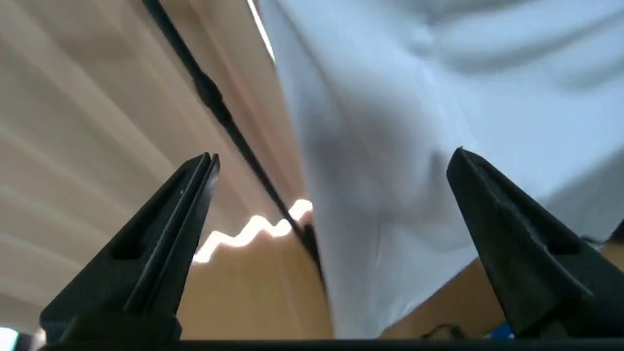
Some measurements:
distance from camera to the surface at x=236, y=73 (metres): 0.800
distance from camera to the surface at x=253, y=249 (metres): 1.330
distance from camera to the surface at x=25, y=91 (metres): 0.689
